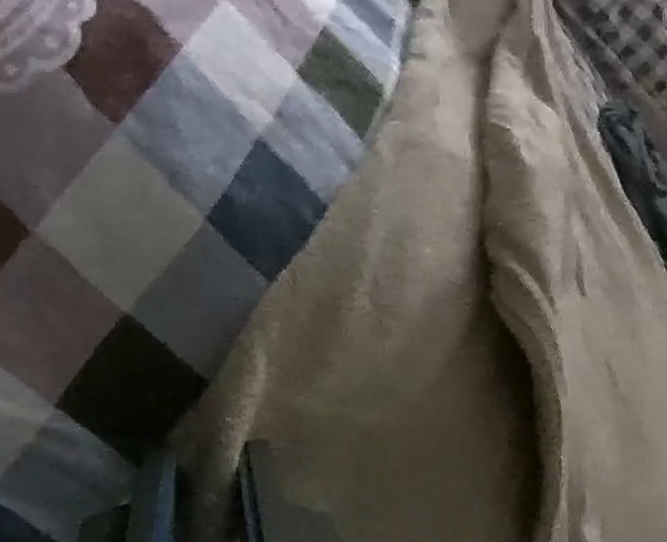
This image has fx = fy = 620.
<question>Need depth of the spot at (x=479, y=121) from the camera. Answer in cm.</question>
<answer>Roughly 17.7 cm.</answer>
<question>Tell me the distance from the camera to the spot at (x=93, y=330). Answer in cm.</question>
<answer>Maybe 8.8 cm.</answer>
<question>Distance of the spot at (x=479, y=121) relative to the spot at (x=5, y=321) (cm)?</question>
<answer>~14.2 cm</answer>
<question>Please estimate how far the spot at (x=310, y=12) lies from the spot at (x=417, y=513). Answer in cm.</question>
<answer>They're about 11.7 cm apart.</answer>
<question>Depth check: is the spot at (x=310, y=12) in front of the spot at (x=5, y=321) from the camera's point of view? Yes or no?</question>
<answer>No</answer>
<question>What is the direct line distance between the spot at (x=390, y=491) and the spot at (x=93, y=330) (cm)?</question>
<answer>It's about 6.9 cm.</answer>
